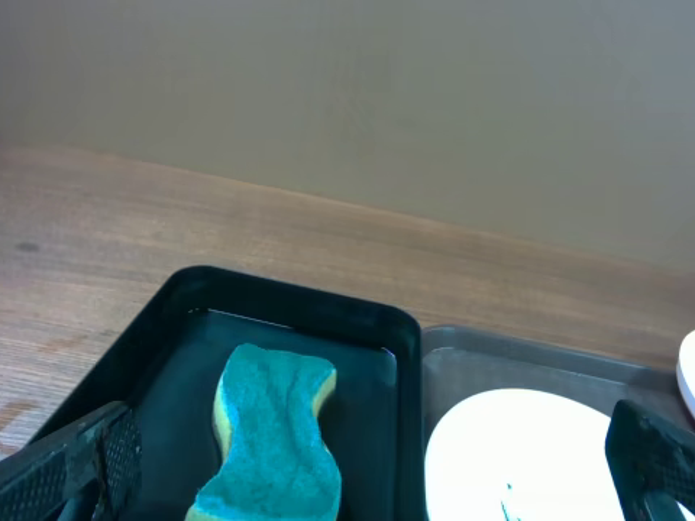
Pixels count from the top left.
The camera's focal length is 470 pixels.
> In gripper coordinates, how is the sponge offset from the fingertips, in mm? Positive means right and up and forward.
-47, -123, +84
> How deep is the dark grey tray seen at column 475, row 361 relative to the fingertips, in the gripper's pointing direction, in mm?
241
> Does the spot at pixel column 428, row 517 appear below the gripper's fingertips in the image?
yes
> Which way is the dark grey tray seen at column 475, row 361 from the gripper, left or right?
right
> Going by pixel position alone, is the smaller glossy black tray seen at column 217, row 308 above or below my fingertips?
above
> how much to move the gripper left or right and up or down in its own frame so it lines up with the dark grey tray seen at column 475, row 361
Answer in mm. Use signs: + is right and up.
+83, -172
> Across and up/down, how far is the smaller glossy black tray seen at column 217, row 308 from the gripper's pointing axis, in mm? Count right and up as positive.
-122, -121
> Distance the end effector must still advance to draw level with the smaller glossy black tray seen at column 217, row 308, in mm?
240
